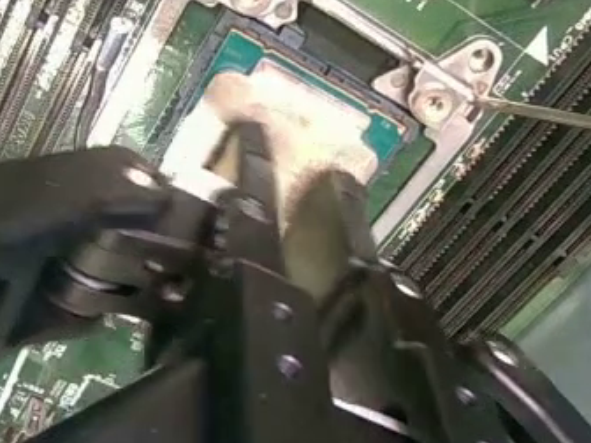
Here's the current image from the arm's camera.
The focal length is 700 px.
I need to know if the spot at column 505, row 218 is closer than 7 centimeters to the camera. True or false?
False
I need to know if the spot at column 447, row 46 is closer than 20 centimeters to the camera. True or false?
True
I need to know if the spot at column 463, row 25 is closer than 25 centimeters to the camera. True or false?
True
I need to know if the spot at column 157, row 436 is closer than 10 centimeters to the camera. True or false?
True
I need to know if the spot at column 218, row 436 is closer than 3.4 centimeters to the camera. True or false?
False
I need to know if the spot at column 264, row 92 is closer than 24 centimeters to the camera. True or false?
True
